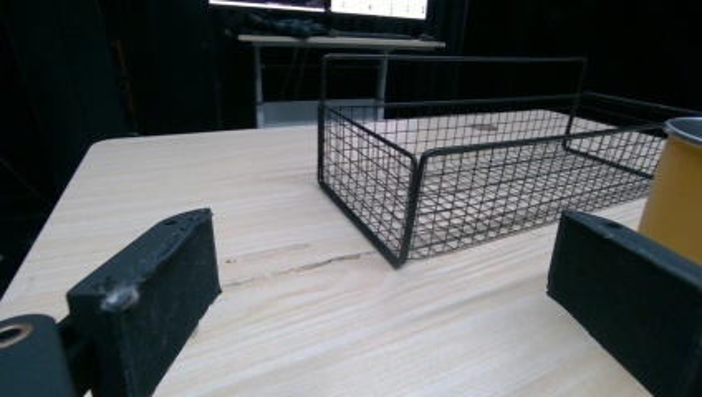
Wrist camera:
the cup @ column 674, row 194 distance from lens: 14.2 cm
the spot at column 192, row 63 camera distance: 142.3 cm
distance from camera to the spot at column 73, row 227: 26.9 cm
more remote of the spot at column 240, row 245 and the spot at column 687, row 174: the spot at column 240, row 245
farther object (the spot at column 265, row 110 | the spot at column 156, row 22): the spot at column 265, row 110
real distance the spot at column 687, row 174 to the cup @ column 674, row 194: 1.0 cm
